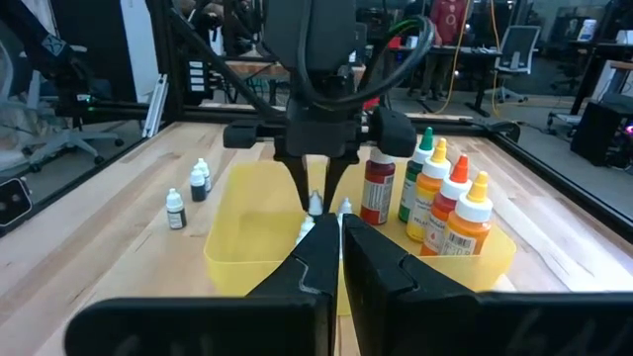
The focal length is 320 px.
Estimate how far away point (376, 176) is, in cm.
37.1
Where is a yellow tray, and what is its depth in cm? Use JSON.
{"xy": [249, 245], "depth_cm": 35.5}
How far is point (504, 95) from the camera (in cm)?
484.9
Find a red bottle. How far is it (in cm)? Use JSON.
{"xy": [379, 166], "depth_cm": 36.7}
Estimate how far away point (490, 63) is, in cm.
420.7
